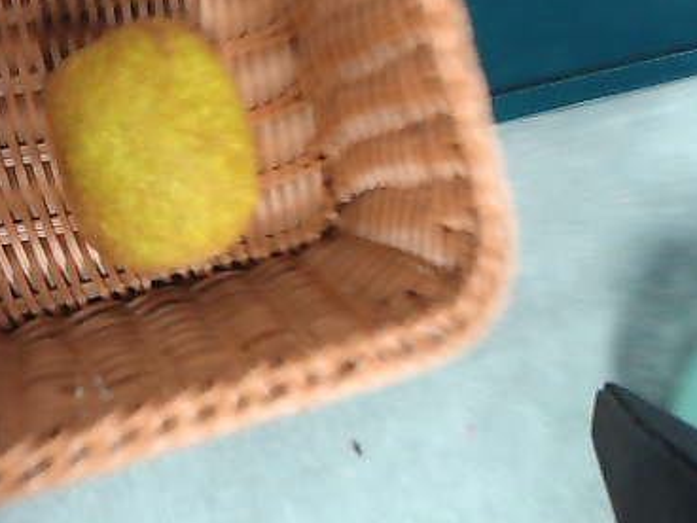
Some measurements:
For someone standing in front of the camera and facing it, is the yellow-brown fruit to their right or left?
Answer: right
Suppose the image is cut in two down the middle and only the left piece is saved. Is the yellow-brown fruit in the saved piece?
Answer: yes
